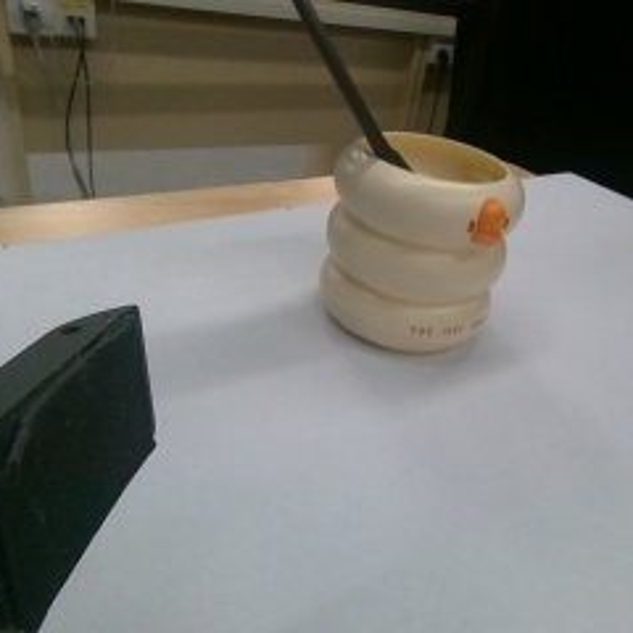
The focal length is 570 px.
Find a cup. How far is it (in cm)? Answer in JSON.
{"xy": [423, 220], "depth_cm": 27.4}
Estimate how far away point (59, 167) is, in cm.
148.5
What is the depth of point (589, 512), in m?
0.250
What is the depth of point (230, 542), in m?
0.210
